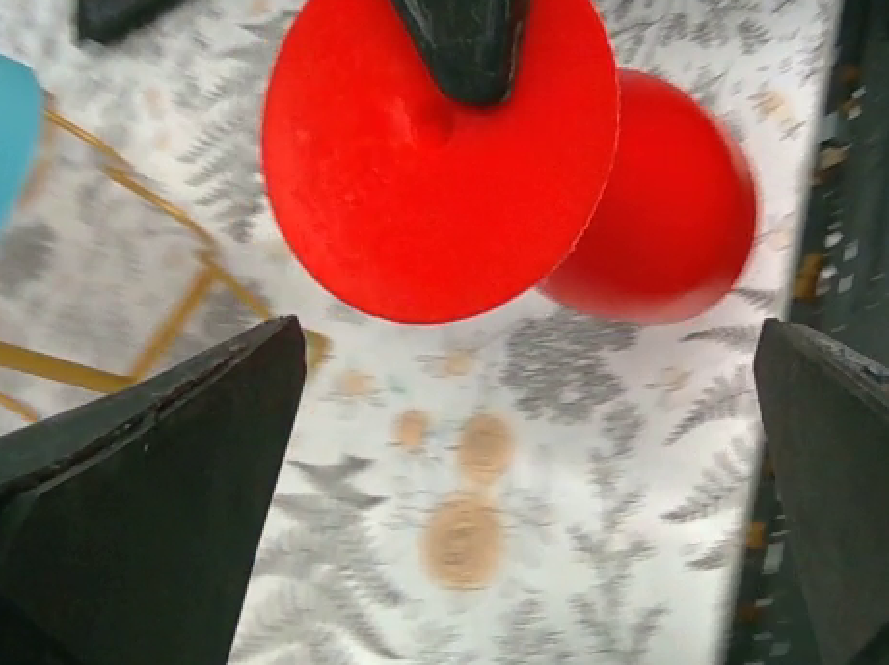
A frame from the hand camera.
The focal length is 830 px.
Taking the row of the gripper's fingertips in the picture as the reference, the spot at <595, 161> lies above it.
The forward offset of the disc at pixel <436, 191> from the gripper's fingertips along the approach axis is 0.9 in.
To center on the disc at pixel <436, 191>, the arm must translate left.
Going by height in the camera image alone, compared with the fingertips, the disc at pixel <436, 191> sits higher.
